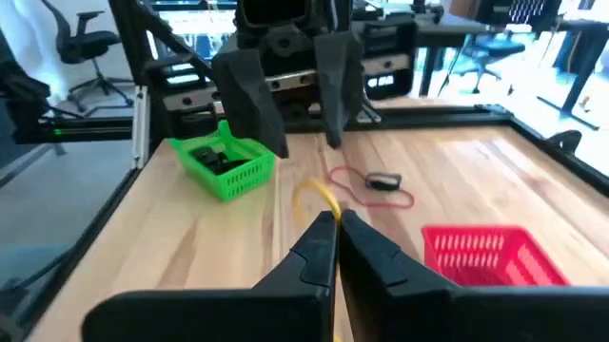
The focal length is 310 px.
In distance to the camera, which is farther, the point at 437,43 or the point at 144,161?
the point at 437,43

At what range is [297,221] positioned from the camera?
0.421 m

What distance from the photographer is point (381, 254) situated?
7.1cm

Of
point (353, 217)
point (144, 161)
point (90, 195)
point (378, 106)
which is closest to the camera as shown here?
point (353, 217)

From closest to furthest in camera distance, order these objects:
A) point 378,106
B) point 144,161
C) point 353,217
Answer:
point 353,217
point 144,161
point 378,106

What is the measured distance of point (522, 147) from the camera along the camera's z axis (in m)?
0.586

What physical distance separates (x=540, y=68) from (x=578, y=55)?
0.334m

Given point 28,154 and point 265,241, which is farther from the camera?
point 28,154

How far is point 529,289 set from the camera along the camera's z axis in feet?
0.120

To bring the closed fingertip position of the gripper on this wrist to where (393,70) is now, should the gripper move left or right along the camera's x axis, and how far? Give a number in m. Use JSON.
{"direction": "right", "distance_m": 0.048}

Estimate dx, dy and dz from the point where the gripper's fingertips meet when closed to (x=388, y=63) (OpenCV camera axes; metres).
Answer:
(0.043, -0.094, 0.105)

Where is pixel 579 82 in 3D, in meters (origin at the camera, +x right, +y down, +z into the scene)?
(2.366, -0.789, 2.694)

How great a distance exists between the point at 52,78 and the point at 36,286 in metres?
3.668

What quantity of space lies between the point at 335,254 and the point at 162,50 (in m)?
0.638

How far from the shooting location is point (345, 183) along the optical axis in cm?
49.2

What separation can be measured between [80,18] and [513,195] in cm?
389.9

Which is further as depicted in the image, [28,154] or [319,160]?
[28,154]

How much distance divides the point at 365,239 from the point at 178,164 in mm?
524

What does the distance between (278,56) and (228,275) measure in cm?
25.2

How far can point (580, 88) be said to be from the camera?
2.699 metres

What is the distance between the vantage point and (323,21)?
0.675 feet

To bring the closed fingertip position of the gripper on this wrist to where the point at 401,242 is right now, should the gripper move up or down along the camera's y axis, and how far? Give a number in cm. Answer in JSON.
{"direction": "down", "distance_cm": 7.1}

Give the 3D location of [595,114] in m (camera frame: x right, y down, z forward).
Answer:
(2.543, -0.512, 2.742)

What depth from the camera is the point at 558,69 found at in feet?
10.664

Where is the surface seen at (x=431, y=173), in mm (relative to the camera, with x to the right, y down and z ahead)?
(202, 3, 517)

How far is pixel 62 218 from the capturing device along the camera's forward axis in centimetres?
170.7

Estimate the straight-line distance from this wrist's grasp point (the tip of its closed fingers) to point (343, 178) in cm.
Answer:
40.0
